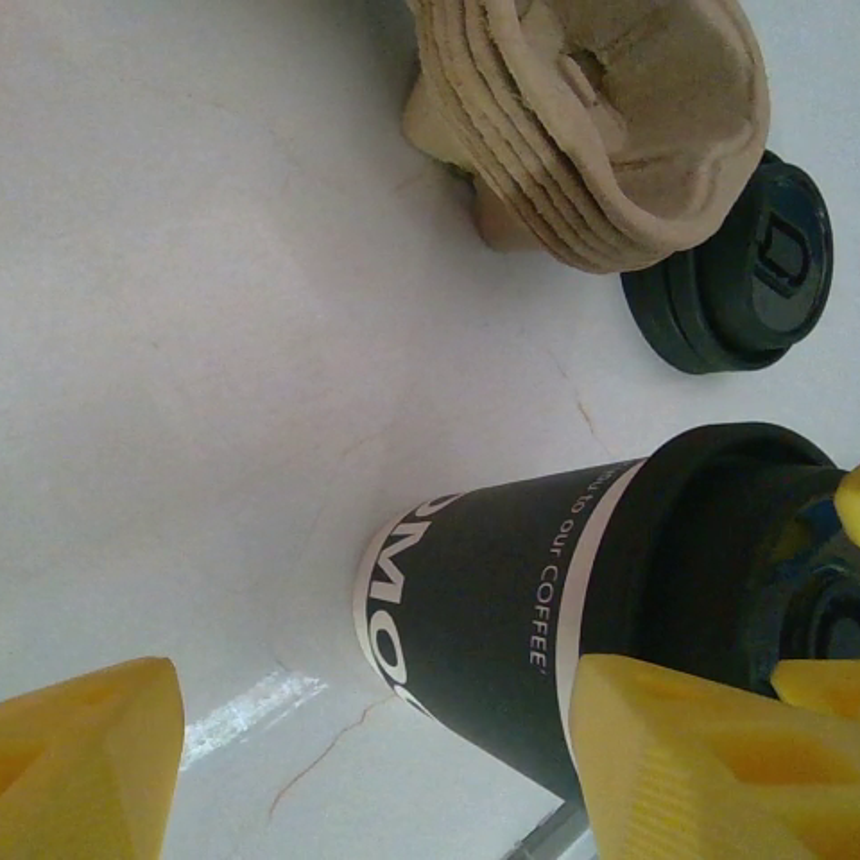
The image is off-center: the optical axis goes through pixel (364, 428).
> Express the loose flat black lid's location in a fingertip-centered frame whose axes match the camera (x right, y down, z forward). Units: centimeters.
(13.3, -9.3, 16.2)
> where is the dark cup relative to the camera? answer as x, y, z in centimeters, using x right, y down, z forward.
(2.8, 3.7, 13.9)
